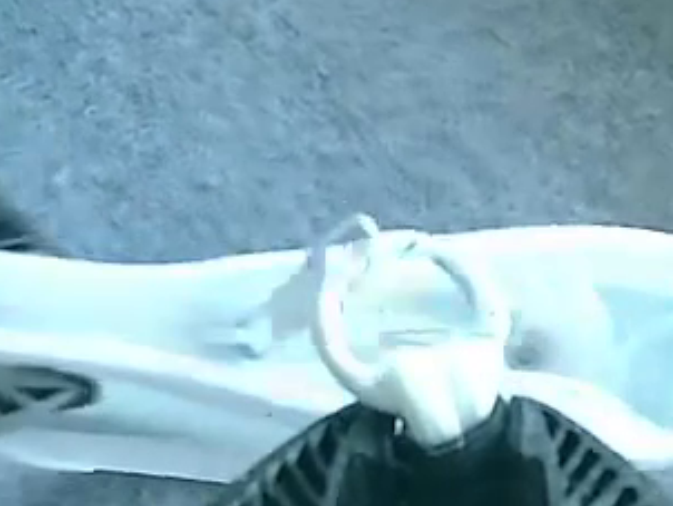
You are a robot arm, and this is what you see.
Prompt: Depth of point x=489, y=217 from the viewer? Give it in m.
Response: 0.369 meters from the camera.

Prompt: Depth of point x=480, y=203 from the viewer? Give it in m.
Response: 0.371 meters from the camera.

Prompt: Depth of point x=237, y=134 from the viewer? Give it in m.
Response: 0.371 meters from the camera.

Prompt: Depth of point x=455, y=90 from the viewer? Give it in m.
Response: 0.393 meters from the camera.

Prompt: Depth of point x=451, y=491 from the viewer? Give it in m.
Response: 0.118 meters from the camera.

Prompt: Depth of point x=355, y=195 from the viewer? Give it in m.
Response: 0.366 meters from the camera.

